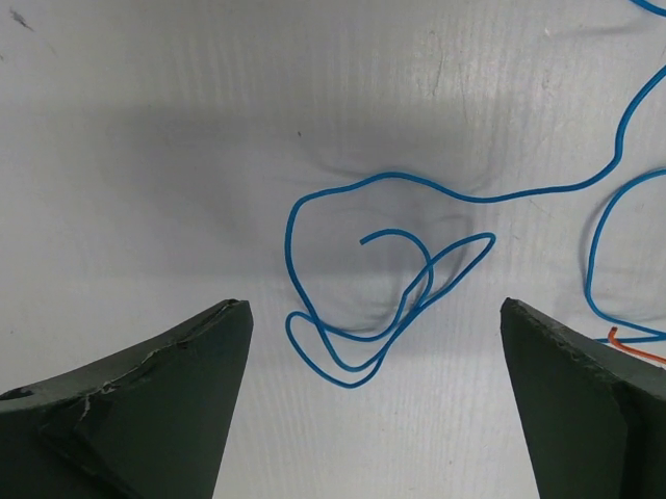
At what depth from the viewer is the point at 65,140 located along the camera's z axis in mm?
164

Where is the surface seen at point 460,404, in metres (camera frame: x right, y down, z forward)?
(0.058, 0.070, 0.198)

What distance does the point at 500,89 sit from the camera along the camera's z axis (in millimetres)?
145

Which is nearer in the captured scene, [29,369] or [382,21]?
[382,21]

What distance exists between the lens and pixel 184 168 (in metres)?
0.165

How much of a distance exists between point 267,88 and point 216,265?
0.226ft

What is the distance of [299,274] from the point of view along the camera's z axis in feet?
0.584

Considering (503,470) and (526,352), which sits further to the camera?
(503,470)

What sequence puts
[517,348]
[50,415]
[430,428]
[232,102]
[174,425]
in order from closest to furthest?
[50,415] < [174,425] < [517,348] < [232,102] < [430,428]

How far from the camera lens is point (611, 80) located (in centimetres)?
14.1

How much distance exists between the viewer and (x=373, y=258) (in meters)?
0.173

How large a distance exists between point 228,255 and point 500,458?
0.522 feet

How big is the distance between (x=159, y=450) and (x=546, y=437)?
8.7cm

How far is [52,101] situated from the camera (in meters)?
0.159

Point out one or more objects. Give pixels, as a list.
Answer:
- loose blue cable (396, 316)

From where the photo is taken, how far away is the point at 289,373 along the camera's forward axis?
19.7 cm

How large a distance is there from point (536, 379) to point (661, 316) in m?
0.104

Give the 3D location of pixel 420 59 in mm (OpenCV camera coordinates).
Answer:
(29, -61, 144)
